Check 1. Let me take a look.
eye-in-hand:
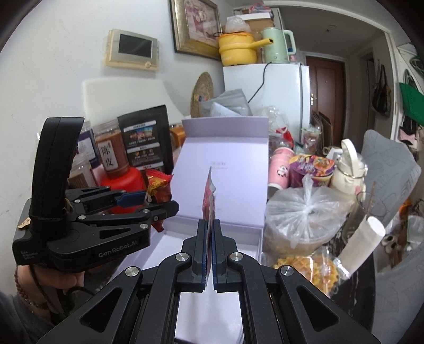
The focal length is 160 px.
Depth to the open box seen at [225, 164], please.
Estimated at 14.3 inches.
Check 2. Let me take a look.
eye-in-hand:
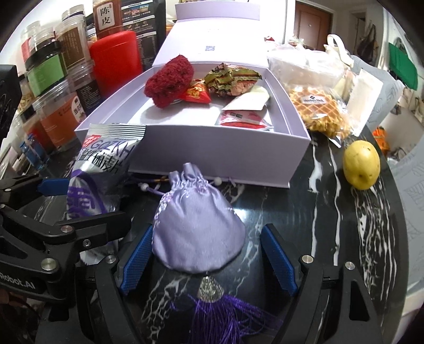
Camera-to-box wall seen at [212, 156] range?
5.0 inches from the camera.
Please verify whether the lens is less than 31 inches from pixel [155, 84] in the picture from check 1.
yes
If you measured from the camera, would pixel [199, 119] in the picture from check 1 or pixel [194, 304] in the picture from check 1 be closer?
Pixel [194, 304] in the picture from check 1 is closer.
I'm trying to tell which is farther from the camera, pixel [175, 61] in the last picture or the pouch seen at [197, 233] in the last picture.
It would be pixel [175, 61] in the last picture.
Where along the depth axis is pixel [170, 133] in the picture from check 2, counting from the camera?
Pixel [170, 133] in the picture from check 2 sits about 4.5 inches away.
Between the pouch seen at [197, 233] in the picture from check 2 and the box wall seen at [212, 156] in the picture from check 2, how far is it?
It comes to 2.4 inches.
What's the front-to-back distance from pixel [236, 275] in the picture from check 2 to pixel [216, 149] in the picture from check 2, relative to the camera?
About 0.8 inches further away.
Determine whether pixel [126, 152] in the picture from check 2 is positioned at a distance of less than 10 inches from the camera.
yes
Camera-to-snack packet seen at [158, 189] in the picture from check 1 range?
Close to 6.5 inches.
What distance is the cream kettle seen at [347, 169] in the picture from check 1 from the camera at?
The camera is 10.9 inches from the cream kettle seen at [347, 169] in the picture from check 1.
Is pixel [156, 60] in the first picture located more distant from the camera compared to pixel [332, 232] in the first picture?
yes
